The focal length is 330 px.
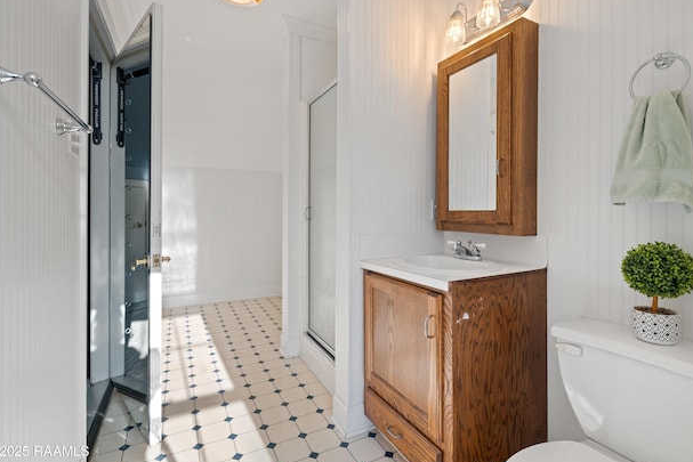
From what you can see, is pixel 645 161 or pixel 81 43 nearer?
pixel 645 161

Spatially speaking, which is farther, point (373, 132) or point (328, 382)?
point (328, 382)

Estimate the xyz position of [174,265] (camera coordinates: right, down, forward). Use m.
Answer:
(-2.08, 0.41, 4.03)

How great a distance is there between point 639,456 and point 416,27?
209cm

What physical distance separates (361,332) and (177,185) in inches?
129

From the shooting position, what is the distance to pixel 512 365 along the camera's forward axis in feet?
4.52

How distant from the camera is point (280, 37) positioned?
112 inches

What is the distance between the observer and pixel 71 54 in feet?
3.96

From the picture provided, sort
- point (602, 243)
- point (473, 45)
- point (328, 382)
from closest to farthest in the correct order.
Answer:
point (602, 243) → point (473, 45) → point (328, 382)

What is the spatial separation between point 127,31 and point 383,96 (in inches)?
82.8

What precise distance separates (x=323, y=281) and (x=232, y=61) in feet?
7.85

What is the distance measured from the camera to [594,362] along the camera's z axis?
109 cm

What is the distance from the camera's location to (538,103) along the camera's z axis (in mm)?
1513

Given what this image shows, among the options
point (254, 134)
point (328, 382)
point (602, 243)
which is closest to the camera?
point (602, 243)

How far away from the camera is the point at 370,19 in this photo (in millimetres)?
1729

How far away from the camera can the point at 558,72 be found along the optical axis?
144 cm

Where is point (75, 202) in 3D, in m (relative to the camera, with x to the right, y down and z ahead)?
(-1.03, -0.11, 1.28)

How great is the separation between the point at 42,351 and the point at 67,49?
101cm

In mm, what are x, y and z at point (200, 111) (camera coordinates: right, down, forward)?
(-1661, -1365, 3790)

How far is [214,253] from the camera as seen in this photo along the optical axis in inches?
169

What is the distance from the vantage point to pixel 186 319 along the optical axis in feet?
11.9

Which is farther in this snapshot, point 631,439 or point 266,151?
point 266,151

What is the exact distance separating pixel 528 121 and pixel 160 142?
5.73 ft
